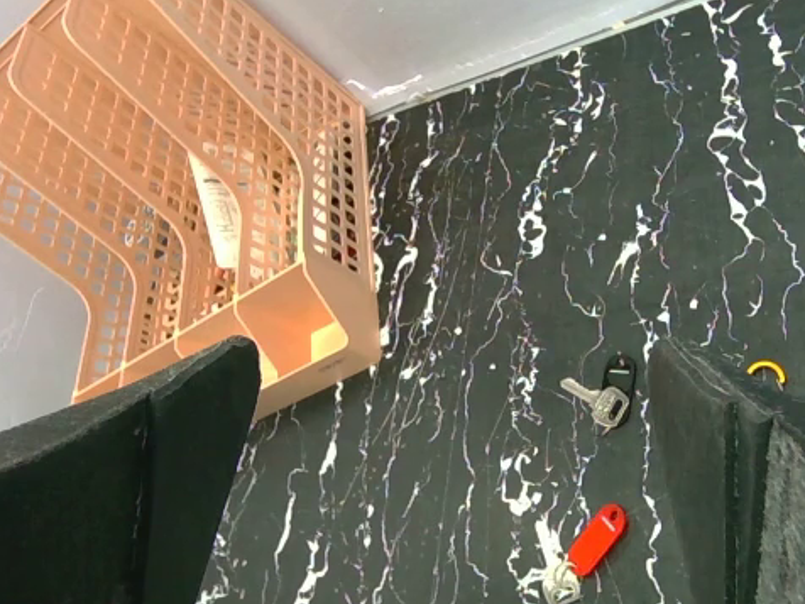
1. Once the picture is rotated 180 degrees, which would have the larger top-origin y pixel value, the red-headed key near column 594, row 538 or the silver key near column 597, row 401?
A. the red-headed key B. the silver key
B
2. A hand reaching in from which edge of the photo is less likely to knock the red-headed key near column 594, row 538, right or left?
A. right B. left
B
